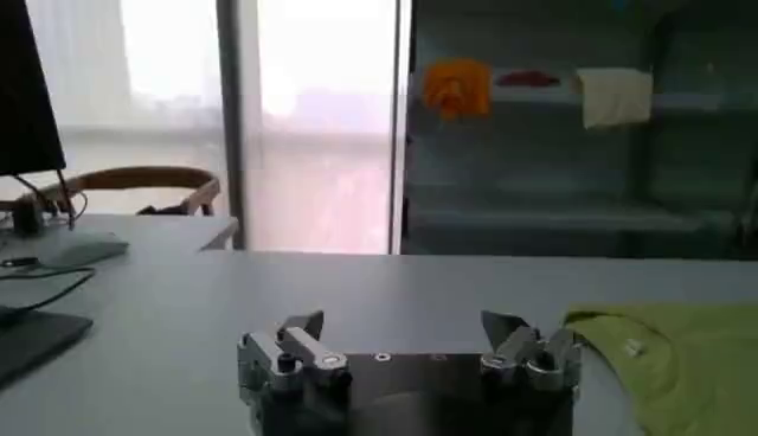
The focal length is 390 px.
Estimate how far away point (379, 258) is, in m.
0.601
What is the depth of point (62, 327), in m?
0.364
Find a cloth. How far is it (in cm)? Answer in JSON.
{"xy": [458, 77], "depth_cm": 104.9}
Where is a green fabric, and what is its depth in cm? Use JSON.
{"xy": [680, 350], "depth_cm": 37.8}
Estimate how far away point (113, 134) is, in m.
1.711
